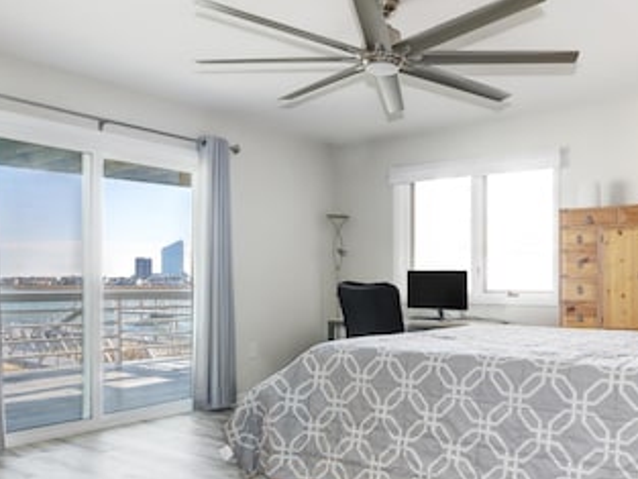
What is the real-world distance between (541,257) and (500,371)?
321 centimetres

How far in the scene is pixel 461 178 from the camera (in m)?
5.54

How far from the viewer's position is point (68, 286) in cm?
439

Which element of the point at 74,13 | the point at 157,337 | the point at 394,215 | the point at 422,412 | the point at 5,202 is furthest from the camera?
the point at 394,215

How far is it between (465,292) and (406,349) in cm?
291

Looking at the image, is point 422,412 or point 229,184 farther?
point 229,184

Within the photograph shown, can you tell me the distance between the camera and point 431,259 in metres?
5.73

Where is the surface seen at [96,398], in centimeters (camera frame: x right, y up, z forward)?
(-150, -110, 445)

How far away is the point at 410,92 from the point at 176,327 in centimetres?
249

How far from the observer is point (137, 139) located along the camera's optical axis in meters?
4.79

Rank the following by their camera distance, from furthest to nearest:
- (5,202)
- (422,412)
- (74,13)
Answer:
(5,202) > (74,13) > (422,412)

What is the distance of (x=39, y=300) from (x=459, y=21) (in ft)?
10.5

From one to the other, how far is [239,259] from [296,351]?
3.54 ft

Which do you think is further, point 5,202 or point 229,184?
point 229,184

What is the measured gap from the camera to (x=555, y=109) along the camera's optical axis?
16.2ft

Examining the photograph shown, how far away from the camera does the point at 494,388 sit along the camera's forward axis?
2063mm

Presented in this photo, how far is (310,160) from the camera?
6.13m

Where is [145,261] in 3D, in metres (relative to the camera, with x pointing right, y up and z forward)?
(-1.26, -0.18, 4.88)

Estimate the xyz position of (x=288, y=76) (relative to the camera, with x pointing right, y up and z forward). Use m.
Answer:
(-0.18, 1.05, 4.36)

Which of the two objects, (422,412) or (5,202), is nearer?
(422,412)

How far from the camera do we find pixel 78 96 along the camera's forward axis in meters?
4.47

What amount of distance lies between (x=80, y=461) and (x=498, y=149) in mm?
3818

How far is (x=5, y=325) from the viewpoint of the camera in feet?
13.5
